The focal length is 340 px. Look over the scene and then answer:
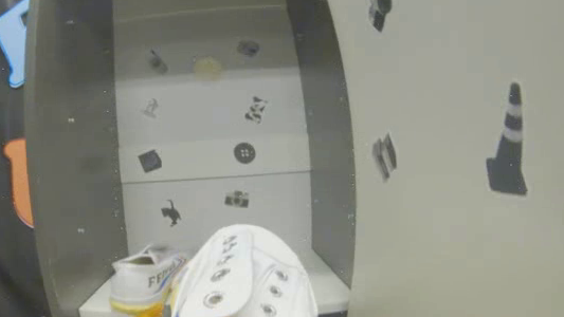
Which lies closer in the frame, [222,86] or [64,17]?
[64,17]

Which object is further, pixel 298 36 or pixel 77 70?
pixel 298 36

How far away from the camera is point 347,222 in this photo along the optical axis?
43.4 cm

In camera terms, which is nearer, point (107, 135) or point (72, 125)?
point (72, 125)

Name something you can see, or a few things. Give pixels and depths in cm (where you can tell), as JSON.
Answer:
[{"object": "open shoe cabinet", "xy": [61, 134], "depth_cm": 35.3}, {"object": "white lace-up shoe", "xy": [249, 288]}, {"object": "cabinet door", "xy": [479, 134]}]

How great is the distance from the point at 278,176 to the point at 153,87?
11.51 inches

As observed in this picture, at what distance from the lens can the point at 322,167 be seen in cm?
54.4

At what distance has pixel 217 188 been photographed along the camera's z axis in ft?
1.92

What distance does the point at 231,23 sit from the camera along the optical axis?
605mm

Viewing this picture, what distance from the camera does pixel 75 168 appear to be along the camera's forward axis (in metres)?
0.38

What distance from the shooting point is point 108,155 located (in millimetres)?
501

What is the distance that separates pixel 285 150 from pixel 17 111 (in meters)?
0.75

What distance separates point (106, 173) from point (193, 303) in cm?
43.0

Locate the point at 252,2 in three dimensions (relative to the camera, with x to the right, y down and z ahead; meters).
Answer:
(-0.036, -0.353, 0.612)

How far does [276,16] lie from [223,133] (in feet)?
0.95

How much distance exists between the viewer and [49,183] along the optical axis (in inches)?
12.32

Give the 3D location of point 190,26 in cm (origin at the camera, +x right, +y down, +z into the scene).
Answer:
(-15.7, -29.2, 59.3)

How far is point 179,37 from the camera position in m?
0.59
